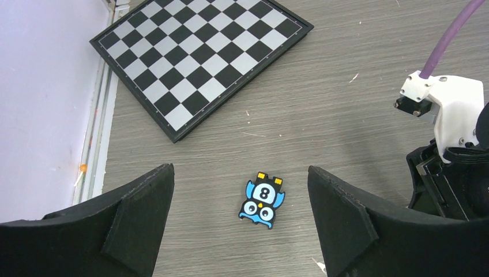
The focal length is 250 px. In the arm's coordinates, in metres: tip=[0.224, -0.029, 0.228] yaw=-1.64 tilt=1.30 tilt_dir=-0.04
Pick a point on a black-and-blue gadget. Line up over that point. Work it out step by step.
Black-and-blue gadget: pixel (262, 199)
Where the gripper would land: (261, 214)
Error right in the picture ≈ 0.002 m
Error up in the picture ≈ 0.020 m
Picture right, in the arm's axes = (cos(yaw), sin(yaw)) = (cos(-1.64), sin(-1.64)) = (-0.069, -0.998)
Picture up, in the arm's axes = (-sin(yaw), cos(yaw)) = (0.998, -0.069)
Move = error right · picture right + error up · picture up = 0.002 · (-0.069, -0.998) + 0.020 · (0.998, -0.069) = (0.020, -0.003) m
New position = tip + move = (0.224, -0.029) + (0.020, -0.003) = (0.244, -0.032) m
Length of the move = √(0.020² + (-0.003)²) = 0.02022 m
Lined up before moving (within 0.02 m)? 0.02022 ≥ 0.02, so no
